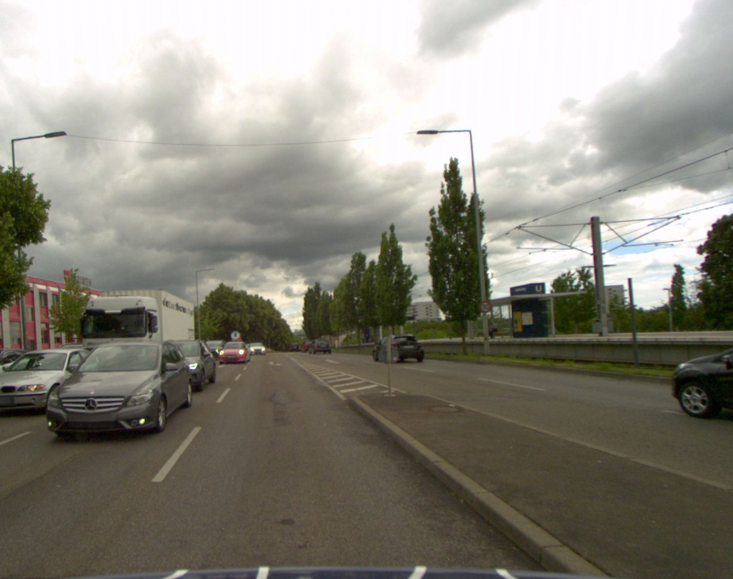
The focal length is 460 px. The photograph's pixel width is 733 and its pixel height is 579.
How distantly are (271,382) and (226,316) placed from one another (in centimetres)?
5719

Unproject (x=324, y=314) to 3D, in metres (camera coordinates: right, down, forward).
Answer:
(-6.17, 3.58, 63.48)

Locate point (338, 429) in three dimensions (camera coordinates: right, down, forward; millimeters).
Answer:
(-527, 2431, 7970)

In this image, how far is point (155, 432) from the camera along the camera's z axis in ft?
21.9

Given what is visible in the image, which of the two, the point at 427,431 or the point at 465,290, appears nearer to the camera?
the point at 427,431

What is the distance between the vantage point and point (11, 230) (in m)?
14.5

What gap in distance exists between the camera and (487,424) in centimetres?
779

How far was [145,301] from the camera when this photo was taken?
623 inches

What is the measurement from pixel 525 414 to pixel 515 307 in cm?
2661

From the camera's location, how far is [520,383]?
14.4 metres

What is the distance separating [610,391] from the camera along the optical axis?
12.7 meters

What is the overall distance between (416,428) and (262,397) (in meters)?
5.82

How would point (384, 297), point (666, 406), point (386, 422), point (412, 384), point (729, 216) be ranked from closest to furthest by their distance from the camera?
point (386, 422), point (666, 406), point (412, 384), point (384, 297), point (729, 216)

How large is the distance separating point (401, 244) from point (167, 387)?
104 feet

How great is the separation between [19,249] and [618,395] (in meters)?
18.9

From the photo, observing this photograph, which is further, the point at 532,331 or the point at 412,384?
the point at 532,331

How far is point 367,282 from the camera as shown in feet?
137

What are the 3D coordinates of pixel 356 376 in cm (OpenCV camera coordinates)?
(-51, 324, 1718)

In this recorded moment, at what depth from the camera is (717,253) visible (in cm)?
4834

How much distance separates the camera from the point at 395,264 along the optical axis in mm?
37039

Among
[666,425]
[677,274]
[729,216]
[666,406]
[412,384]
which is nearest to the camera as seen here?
[666,425]

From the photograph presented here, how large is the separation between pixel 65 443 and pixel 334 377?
37.6 feet

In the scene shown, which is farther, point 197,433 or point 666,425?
point 666,425
